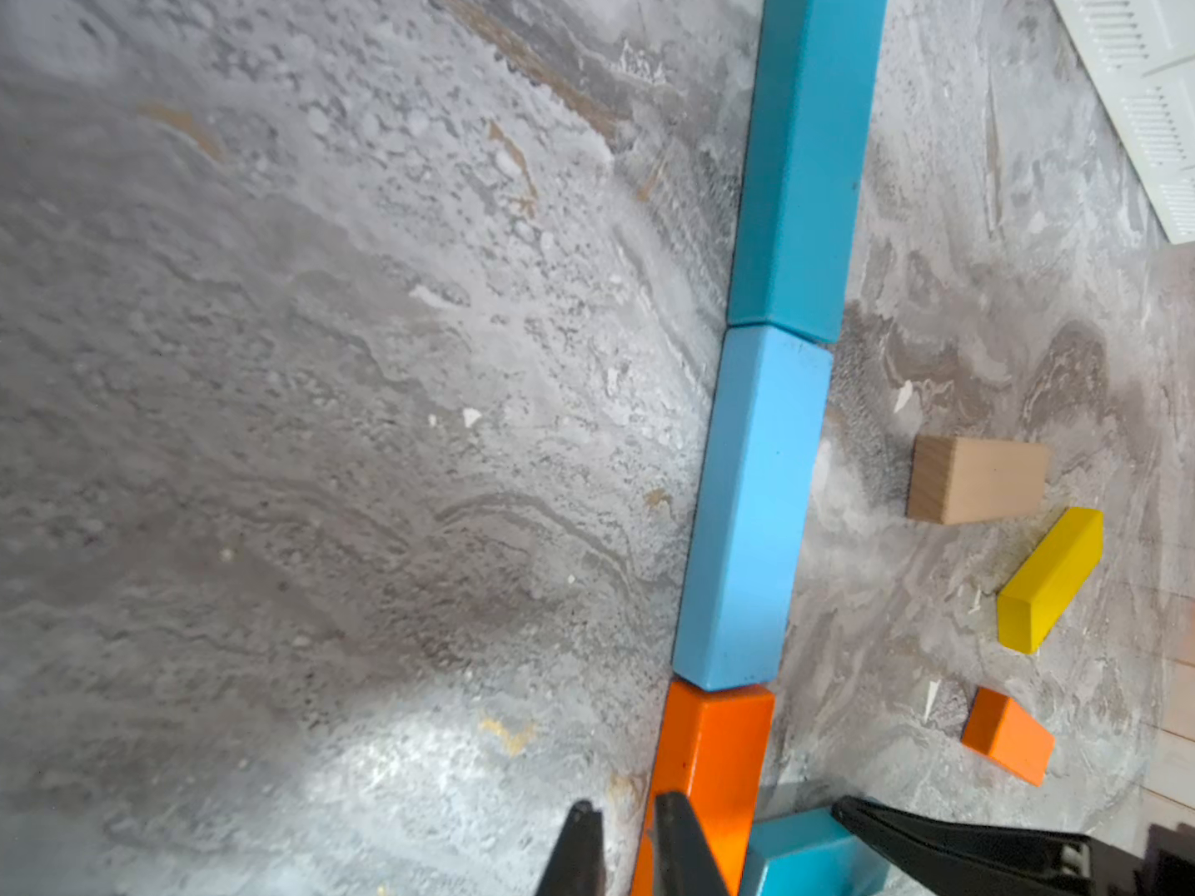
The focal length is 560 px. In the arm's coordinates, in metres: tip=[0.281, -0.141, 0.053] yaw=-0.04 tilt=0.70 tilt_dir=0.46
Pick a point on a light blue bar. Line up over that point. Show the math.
Light blue bar: pixel (751, 508)
Where the gripper would land: (525, 714)
Error right in the picture ≈ 0.055 m
Error up in the picture ≈ 0.040 m
Picture right, in the arm's axes = (cos(yaw), sin(yaw)) = (cos(-0.04), sin(-0.04)) = (0.999, -0.040)
Picture up, in the arm's axes = (-sin(yaw), cos(yaw)) = (0.040, 0.999)
Move = error right × picture right + error up × picture up = 0.055 × (0.999, -0.040) + 0.040 × (0.040, 0.999) = (0.057, 0.038) m
Goal = tip + move = (0.281, -0.141) + (0.057, 0.038) = (0.338, -0.103) m
Length of the move = √(0.057² + 0.038²) = 0.069 m
Lined up before moving (within 0.02 m)? 0.069 ≥ 0.02, so no
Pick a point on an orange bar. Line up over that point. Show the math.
Orange bar: pixel (708, 759)
Where the gripper would land: (525, 714)
Error right in the picture ≈ 0.045 m
Error up in the picture ≈ -0.020 m
Picture right, in the arm's axes = (cos(yaw), sin(yaw)) = (cos(-0.04), sin(-0.04)) = (0.999, -0.040)
Picture up, in the arm's axes = (-sin(yaw), cos(yaw)) = (0.040, 0.999)
Move = error right × picture right + error up × picture up = 0.045 × (0.999, -0.040) + (-0.020) × (0.040, 0.999) = (0.044, -0.022) m
Goal = tip + move = (0.281, -0.141) + (0.044, -0.022) = (0.325, -0.163) m
Length of the move = √(0.044² + (-0.022)²) = 0.049 m
Lined up before moving (within 0.02 m)? 0.049 ≥ 0.02, so no
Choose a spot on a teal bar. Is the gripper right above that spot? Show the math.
Teal bar: pixel (805, 163)
Where the gripper would land: (525, 714)
Error right in the picture ≈ 0.067 m
Error up in the picture ≈ 0.118 m
Picture right, in the arm's axes = (cos(yaw), sin(yaw)) = (cos(-0.04), sin(-0.04)) = (0.999, -0.040)
Picture up, in the arm's axes = (-sin(yaw), cos(yaw)) = (0.040, 0.999)
Move = error right × picture right + error up × picture up = 0.067 × (0.999, -0.040) + 0.118 × (0.040, 0.999) = (0.072, 0.115) m
Goal = tip + move = (0.281, -0.141) + (0.072, 0.115) = (0.353, -0.026) m
Length of the move = √(0.072² + 0.115²) = 0.136 m
Lined up (within 0.02 m)? 0.136 ≥ 0.02, so no
